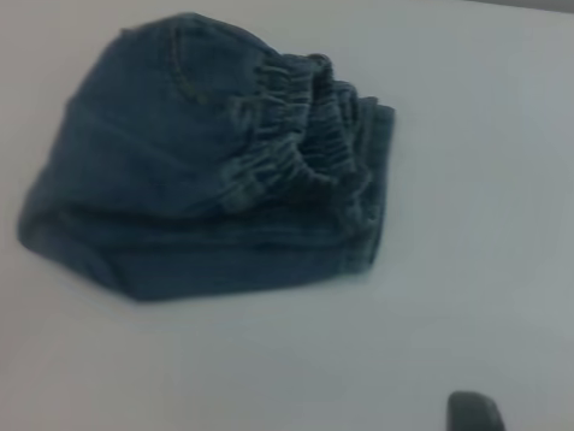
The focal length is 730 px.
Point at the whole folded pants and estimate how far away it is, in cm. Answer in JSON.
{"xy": [189, 179], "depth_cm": 53.2}
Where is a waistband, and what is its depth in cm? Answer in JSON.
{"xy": [296, 119], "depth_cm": 54.2}
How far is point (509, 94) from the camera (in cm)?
66.7
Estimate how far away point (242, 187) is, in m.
0.51
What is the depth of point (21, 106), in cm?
66.7
